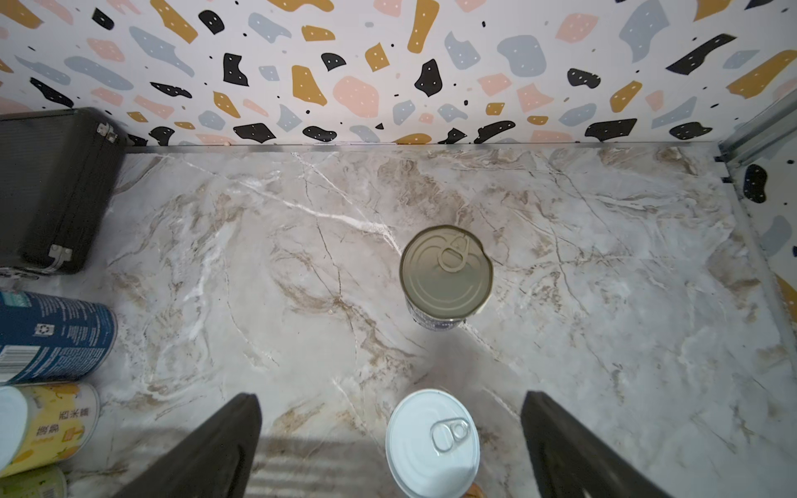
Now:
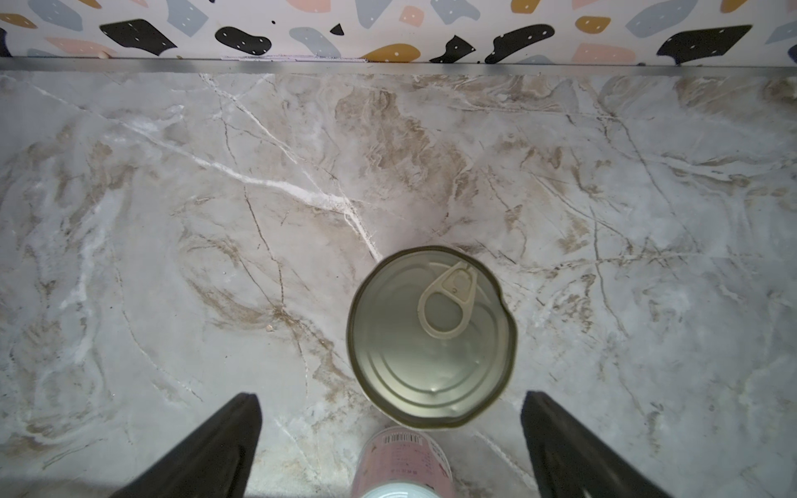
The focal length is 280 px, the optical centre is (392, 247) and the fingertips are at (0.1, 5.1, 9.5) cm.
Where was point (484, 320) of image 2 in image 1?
[475, 262]
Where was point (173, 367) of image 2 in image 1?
[259, 341]
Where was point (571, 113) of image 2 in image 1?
[532, 170]
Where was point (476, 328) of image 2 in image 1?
[470, 266]
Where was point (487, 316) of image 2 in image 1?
[476, 260]
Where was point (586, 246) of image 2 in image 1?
[551, 253]
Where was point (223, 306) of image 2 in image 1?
[298, 297]
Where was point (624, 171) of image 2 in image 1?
[571, 204]
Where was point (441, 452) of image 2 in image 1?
[458, 403]
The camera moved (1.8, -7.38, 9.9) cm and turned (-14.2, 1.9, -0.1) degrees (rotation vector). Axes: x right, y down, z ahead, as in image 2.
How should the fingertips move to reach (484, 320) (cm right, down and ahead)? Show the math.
Same point in image 1: (475, 262)
Lens distortion: small
Corrected for the turn = (475, 262) rotated by (14.2, -1.9, 0.1) degrees = (466, 192)
Parallax in y = 192 - 320 = -128 px
Pixels from centre = 192 - 247 = -55 px
Depth = (focal length × move down - pixels from centre × move ahead) / parallax = (280 × (-7.38) - (-55) × 9.9) / (-128) = (-2066.4 - (-544.5)) / (-128) = -1521.9 / (-128) = 11.9 cm
Right of the camera ≈ 3.9 cm
Down from the camera ≈ 2.9 cm
Offset = (right, down, depth) - fingertips = (3.9, 2.9, 11.9) - (0.1, 5.1, 9.5) = (3.8, -2.2, 2.4) cm
Would closing now pinch that exact spot? no
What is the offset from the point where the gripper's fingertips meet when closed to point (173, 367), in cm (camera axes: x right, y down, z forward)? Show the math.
Same point in image 1: (259, 341)
Lens distortion: small
Corrected for the turn = (259, 341) rotated by (14.2, -1.9, 0.1) degrees = (254, 269)
Parallax in y = 269 - 367 = -98 px
Pixels from centre = 269 - 247 = 22 px
Depth = (focal length × move down - pixels from centre × move ahead) / parallax = (280 × (-7.38) - 22 × 9.9) / (-98) = (-2066.4 - 217.8) / (-98) = -2284.2 / (-98) = 23.3 cm
Right of the camera ≈ -18.2 cm
Down from the camera ≈ 9.4 cm
Offset = (right, down, depth) - fingertips = (-18.2, 9.4, 23.3) - (0.1, 5.1, 9.5) = (-18.3, 4.3, 13.8) cm
Would closing now pinch that exact spot? no
